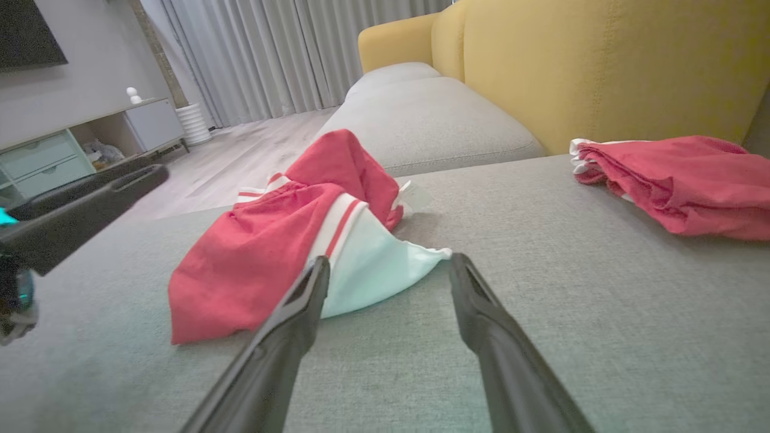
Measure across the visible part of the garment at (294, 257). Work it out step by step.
Physical size ~ 19.9 cm
Endpoints: (172, 337), (398, 190)
Apparent size = sqrt((398 - 172)**2 + (337 - 190)**2) = 270 px
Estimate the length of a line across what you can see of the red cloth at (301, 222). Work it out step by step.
Physical size ~ 18.6 cm
Endpoints: (171, 317), (380, 166)
Apparent size = sqrt((380 - 171)**2 + (317 - 166)**2) = 258 px
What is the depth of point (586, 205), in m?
0.272
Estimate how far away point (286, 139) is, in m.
2.460
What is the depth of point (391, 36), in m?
2.399
